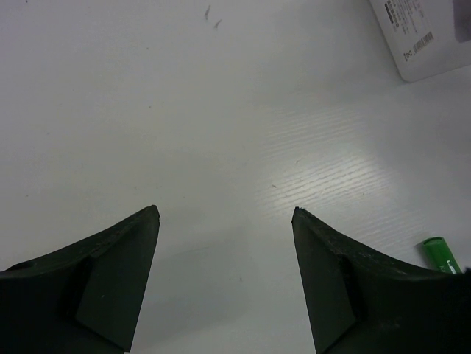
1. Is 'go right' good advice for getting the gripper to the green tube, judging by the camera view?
yes
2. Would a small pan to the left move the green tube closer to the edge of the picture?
yes
